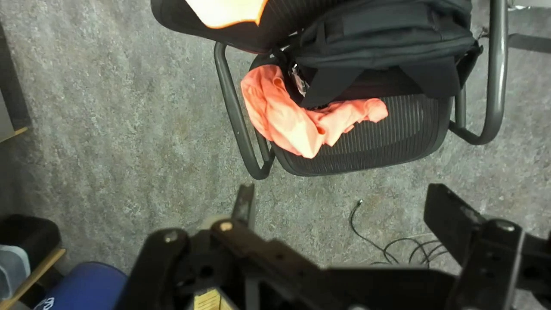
Query: Which is the more distant of the peach sweatshirt near (297, 122) and the black backpack near (383, 39)?
Result: the peach sweatshirt
Query: From where this photo was taken, how far away is the spot at pixel (14, 219)?
Result: 1.90 m
Query: Work out how far the black backpack near (383, 39) is from the spot at pixel (442, 138).
Result: 0.60 m
Query: Is the spot at pixel (25, 99) or is the spot at pixel (326, 14) the farther one from the camera?
Result: the spot at pixel (25, 99)
Query: The spot at pixel (25, 99) to the peach sweatshirt near (297, 122), how far?
Result: 1.53 m
Query: Which object has the greater depth, the spot at pixel (442, 138) or the spot at pixel (409, 227)?
Result: the spot at pixel (409, 227)
